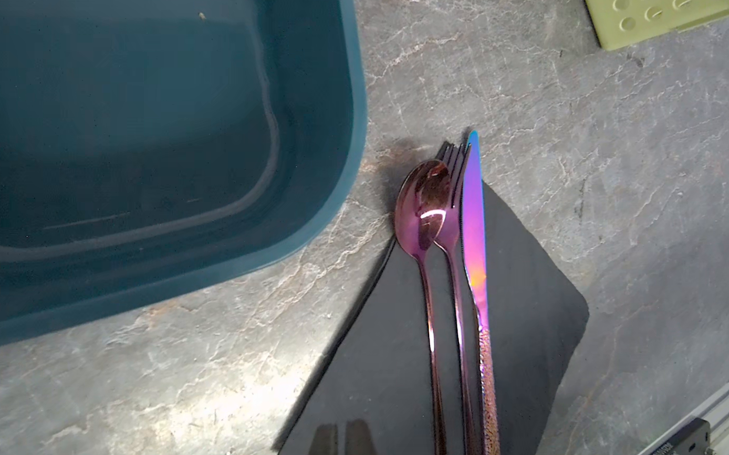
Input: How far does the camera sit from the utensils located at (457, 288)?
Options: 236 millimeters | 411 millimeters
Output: 236 millimeters
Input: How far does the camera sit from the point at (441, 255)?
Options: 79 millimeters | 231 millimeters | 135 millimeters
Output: 231 millimeters
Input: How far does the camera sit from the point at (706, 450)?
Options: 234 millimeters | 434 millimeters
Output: 434 millimeters
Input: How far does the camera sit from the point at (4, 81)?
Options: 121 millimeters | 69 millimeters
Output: 121 millimeters
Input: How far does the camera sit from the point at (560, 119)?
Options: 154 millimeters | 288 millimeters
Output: 288 millimeters
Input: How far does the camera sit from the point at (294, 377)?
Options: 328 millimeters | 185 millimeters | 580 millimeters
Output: 185 millimeters
